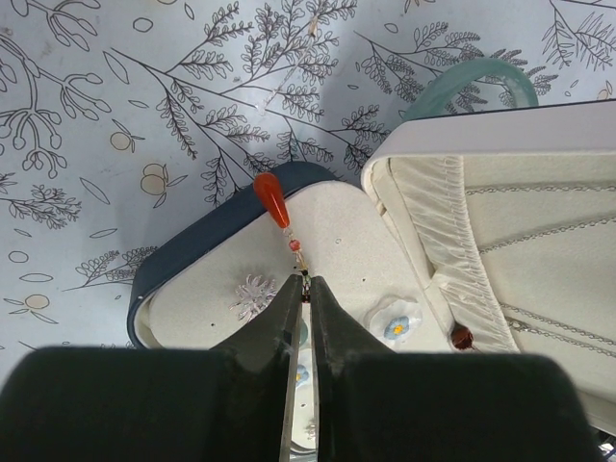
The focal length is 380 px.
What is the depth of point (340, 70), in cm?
15.3
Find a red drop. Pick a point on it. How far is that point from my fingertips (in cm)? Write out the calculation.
Where the fingertips would meet: pixel (300, 282), depth: about 14.9 cm
Red drop: pixel (268, 190), depth: about 13.4 cm
Ahead = object depth - fingertip depth = 13.4 - 14.9 = -1.5 cm
Right of the fingertips: about -1.1 cm
Down from the fingertips: about -3.5 cm
Distance = sqrt(ahead^2 + right^2 + down^2) = sqrt((-1.5)^2 + (-1.1)^2 + (-3.5)^2) = 4.0 cm
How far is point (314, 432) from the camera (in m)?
0.206
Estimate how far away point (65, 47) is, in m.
0.122
